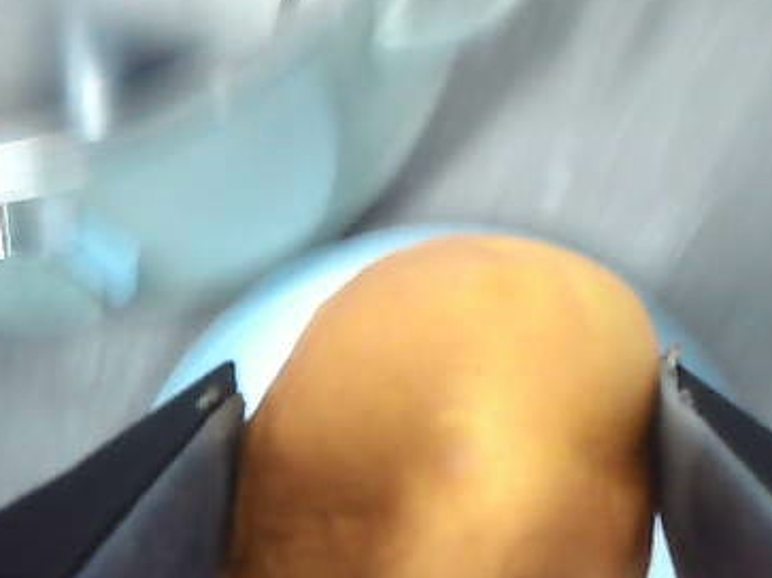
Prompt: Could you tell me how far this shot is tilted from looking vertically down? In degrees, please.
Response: 15

